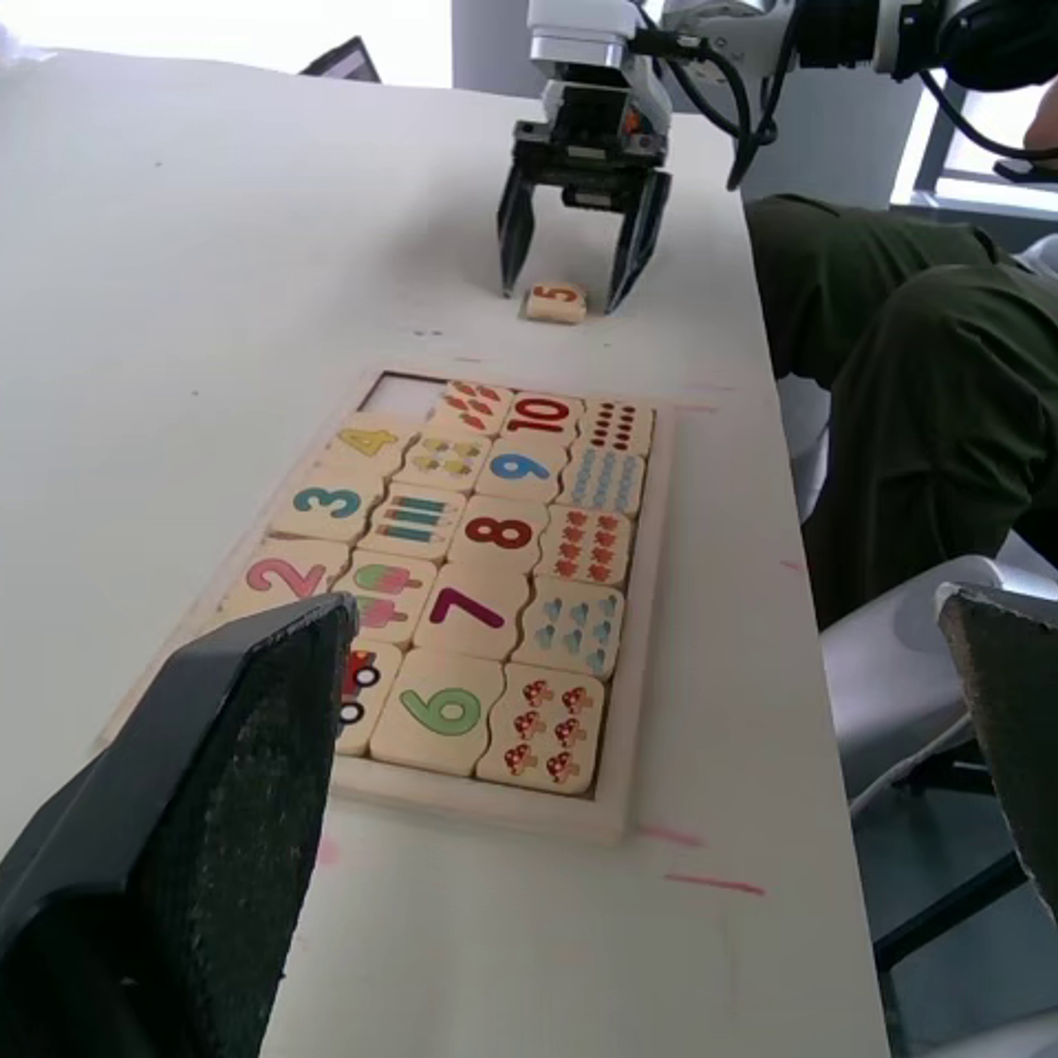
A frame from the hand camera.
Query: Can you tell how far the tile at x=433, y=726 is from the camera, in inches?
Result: 8.7
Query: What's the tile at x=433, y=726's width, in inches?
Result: 1.0
